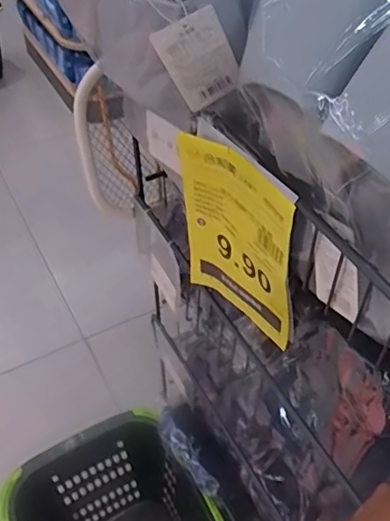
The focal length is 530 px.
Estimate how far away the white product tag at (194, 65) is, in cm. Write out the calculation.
Edges: (178, 19), (220, 97)
True span ~ 6.7 cm
Span in pixels = sqrt((220 - 178)**2 + (97 - 19)**2) = 89 px
Distance from the camera = focal length * true span / span in pixels = 530 * 6.7 / 89 = 39.9 cm
